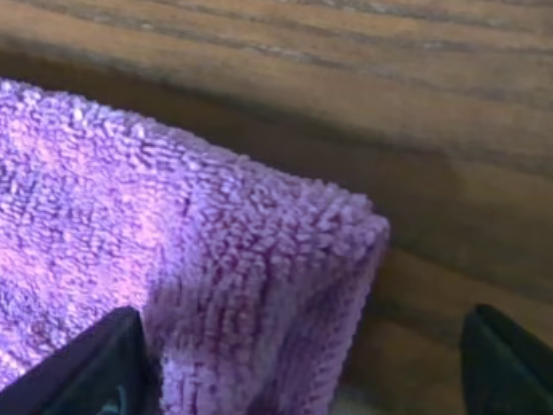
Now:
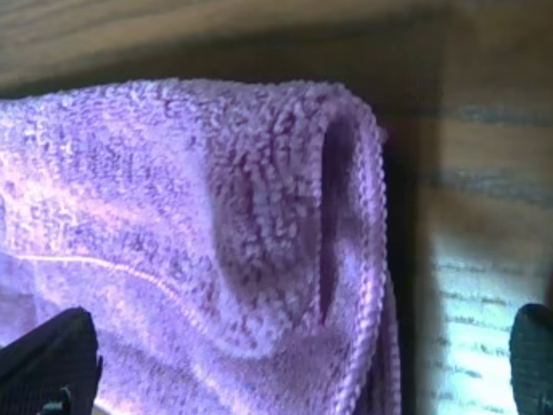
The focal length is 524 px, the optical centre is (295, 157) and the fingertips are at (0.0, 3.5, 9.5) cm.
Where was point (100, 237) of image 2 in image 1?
out of view
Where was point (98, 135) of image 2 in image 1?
out of view
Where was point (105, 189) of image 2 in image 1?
out of view
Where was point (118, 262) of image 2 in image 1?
out of view
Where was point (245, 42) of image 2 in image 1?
[200, 98]
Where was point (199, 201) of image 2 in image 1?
[133, 268]
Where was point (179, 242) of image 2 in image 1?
[55, 304]
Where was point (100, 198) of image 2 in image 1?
out of view
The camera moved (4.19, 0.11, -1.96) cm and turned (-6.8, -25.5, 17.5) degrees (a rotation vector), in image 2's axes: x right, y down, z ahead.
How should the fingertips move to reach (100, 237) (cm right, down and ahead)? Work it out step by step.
Match in image 1: out of view, so can't triangulate
Estimated depth ≈ 17.6 cm
Right of the camera = (x - centre x) * depth / focal length = (100 - 295) * 17.6 / 524 = -6.5 cm
Down from the camera = (y - centre y) * depth / focal length = (237 - 157) * 17.6 / 524 = 2.7 cm
From the fingertips = (right, down, depth) - fingertips = (-6.5, 2.7, 17.6) - (0.0, 3.5, 9.5) = (-6.5, -0.8, 8.1) cm
Would closing now pinch that exact spot? no
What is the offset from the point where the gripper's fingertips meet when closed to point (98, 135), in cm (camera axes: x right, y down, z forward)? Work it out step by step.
Match in image 1: out of view, so can't triangulate
Estimated depth ≈ 15.6 cm
Right of the camera = (x - centre x) * depth / focal length = (98 - 295) * 15.6 / 524 = -5.9 cm
Down from the camera = (y - centre y) * depth / focal length = (135 - 157) * 15.6 / 524 = -0.7 cm
From the fingertips = (right, down, depth) - fingertips = (-5.9, -0.7, 15.6) - (0.0, 3.5, 9.5) = (-5.9, -4.2, 6.1) cm
Would closing now pinch that exact spot? no
